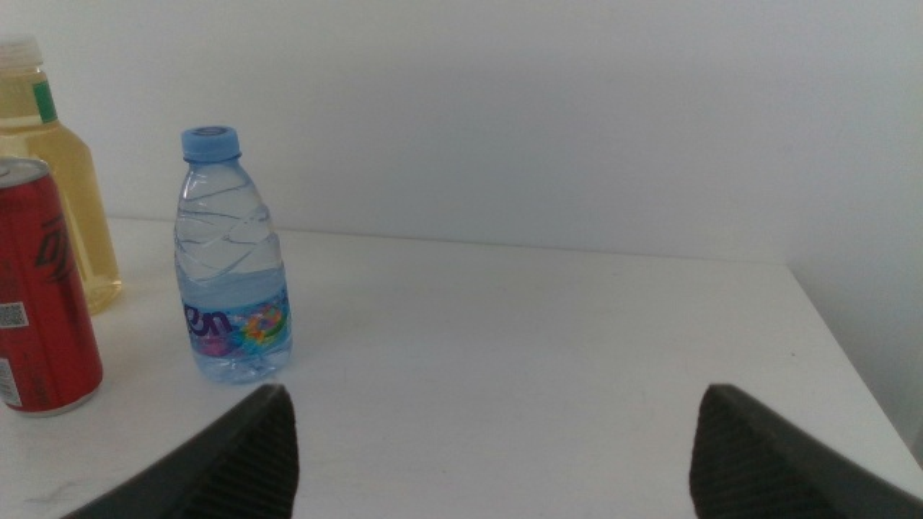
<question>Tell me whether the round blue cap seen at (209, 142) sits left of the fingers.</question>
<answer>Yes.</answer>
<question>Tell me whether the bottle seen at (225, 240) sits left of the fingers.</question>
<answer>Yes.</answer>
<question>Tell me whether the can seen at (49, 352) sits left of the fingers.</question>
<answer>Yes.</answer>
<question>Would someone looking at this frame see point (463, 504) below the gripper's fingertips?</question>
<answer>Yes.</answer>
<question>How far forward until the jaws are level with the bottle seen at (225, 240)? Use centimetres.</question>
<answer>27.5 centimetres.</answer>
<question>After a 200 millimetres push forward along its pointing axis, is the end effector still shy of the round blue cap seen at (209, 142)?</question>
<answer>Yes.</answer>
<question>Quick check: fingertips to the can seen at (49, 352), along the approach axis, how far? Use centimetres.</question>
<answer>24.6 centimetres.</answer>
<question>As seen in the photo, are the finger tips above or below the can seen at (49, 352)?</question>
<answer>Below.</answer>
